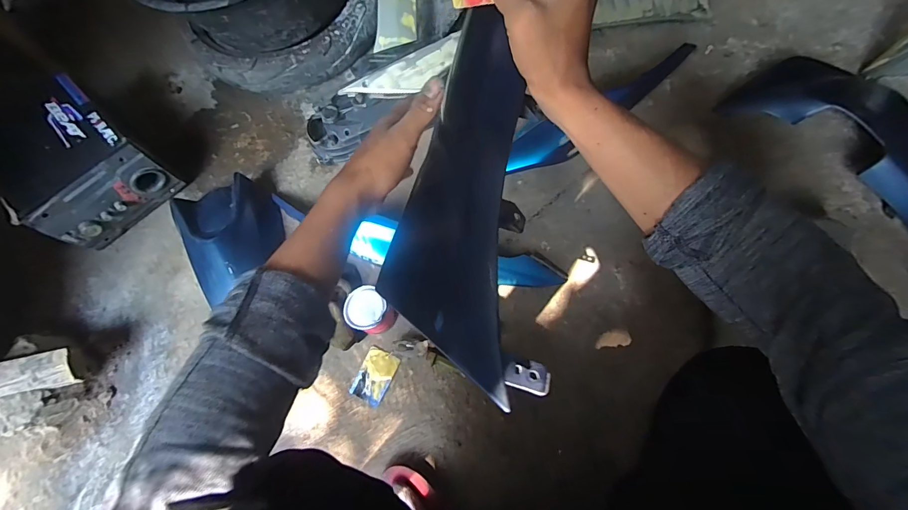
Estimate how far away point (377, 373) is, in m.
0.666
